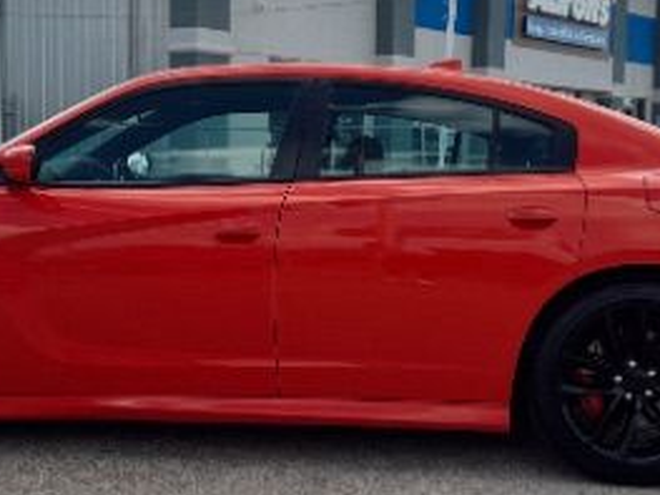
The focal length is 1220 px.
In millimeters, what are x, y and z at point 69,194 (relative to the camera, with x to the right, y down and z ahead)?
(-945, -191, 4370)

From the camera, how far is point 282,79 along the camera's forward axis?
455 cm

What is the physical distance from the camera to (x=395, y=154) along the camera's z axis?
14.6ft

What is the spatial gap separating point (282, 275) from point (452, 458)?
1.01 metres

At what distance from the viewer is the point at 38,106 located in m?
31.8

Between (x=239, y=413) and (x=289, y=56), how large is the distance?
76.6 ft

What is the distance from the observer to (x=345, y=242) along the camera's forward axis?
4.27 m

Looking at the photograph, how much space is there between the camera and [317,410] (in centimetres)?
437

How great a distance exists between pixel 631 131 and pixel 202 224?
1.58 meters

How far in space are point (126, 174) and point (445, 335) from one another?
1294 mm

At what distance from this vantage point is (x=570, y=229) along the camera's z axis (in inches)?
167

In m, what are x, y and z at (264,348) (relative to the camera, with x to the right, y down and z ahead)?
(-0.23, 0.36, 4.31)

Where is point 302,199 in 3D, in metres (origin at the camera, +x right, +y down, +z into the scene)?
(-0.10, -0.17, 4.32)

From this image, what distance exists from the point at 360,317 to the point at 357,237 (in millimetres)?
282

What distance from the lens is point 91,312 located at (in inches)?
170

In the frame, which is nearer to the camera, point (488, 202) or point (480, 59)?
point (488, 202)

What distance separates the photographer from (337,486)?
13.9ft

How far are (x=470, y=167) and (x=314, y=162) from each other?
1.84 ft

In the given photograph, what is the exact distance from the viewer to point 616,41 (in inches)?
1592

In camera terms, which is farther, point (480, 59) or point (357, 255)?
point (480, 59)
